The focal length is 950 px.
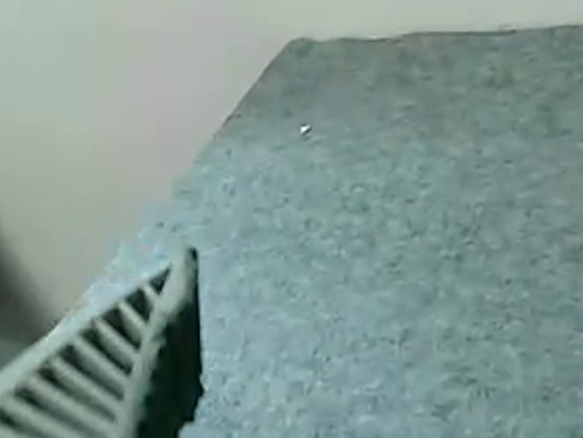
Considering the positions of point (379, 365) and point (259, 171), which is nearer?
point (379, 365)

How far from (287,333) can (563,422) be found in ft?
0.503

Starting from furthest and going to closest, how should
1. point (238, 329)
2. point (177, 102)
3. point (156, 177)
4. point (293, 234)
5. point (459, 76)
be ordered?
point (156, 177)
point (177, 102)
point (459, 76)
point (293, 234)
point (238, 329)

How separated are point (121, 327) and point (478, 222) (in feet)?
1.316

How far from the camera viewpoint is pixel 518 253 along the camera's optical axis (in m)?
0.462

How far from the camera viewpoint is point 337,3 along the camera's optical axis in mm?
676

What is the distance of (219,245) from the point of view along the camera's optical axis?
0.573 m

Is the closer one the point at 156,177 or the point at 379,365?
the point at 379,365

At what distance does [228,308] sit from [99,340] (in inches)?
16.64

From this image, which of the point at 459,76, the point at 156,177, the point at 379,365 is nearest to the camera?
the point at 379,365

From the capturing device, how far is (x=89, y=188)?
1058mm

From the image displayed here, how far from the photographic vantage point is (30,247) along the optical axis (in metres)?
1.244

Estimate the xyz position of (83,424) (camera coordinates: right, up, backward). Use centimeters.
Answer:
(-2.0, -1.9, -9.3)

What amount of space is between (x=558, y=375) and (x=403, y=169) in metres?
0.179

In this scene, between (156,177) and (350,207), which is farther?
(156,177)

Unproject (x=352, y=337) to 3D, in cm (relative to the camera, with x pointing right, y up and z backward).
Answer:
(3.0, -5.7, -46.8)

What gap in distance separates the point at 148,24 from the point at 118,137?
0.590 feet

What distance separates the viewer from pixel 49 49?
912 mm

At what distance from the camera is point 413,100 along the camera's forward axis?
1.960 ft

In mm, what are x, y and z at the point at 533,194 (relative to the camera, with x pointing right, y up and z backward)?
(124, 13, -488)

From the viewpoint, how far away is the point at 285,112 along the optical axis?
0.655 m

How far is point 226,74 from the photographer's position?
0.797 m

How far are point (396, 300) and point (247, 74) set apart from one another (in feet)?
1.174
